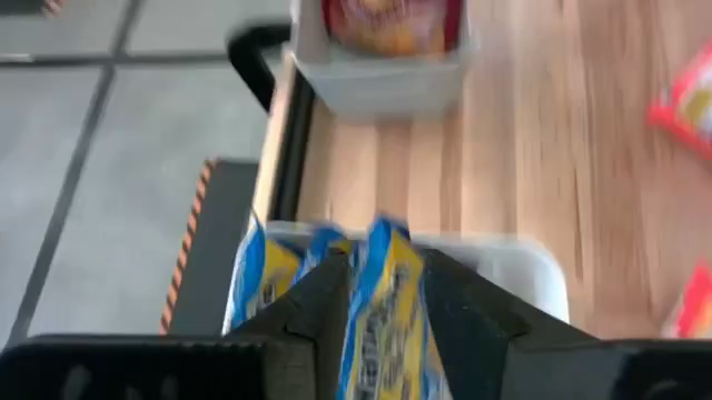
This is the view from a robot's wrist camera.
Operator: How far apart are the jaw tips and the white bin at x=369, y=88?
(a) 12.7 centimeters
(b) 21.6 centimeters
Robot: (b)
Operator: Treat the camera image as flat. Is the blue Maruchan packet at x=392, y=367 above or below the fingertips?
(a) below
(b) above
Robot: (a)
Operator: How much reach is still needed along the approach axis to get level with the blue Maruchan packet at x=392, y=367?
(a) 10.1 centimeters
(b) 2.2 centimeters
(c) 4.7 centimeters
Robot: (c)
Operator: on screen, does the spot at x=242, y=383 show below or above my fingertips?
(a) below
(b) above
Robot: (a)
